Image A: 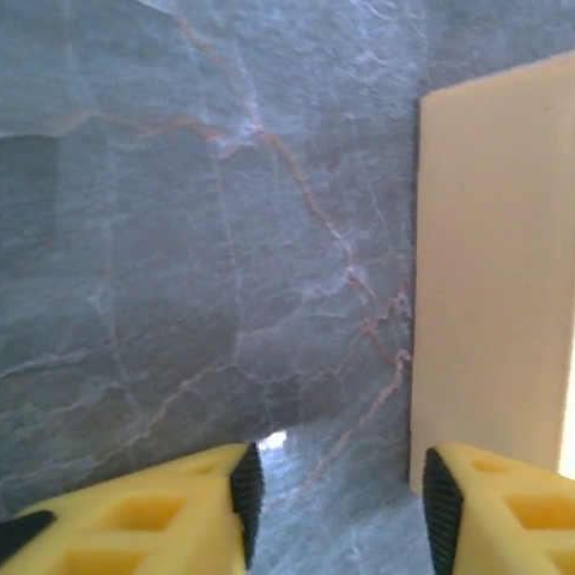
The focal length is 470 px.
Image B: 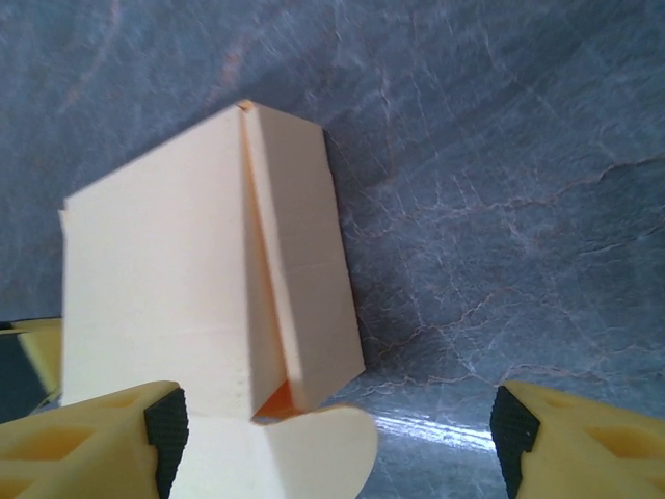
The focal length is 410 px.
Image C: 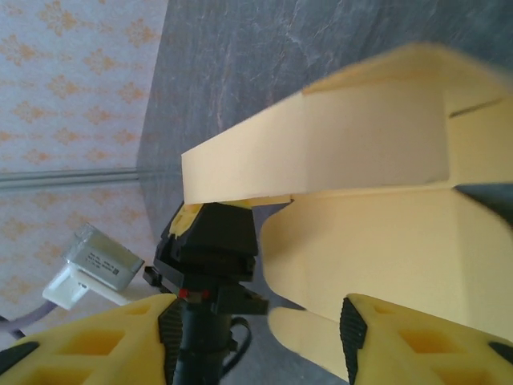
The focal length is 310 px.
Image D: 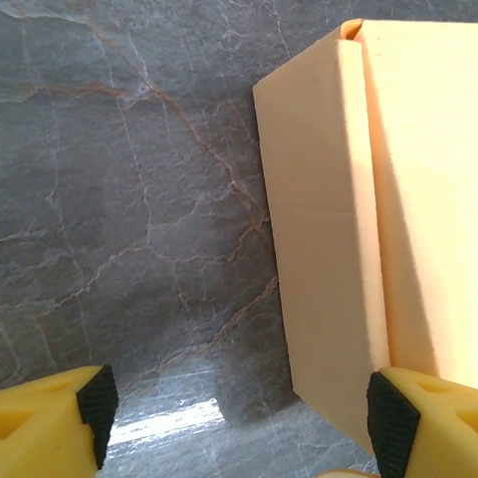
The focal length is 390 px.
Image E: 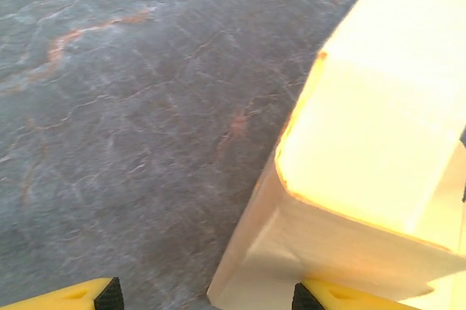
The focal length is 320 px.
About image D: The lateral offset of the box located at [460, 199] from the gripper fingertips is 51 millimeters right.
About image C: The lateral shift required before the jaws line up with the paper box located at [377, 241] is 80 millimeters right.
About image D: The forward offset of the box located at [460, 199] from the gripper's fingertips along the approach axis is 18 millimeters.
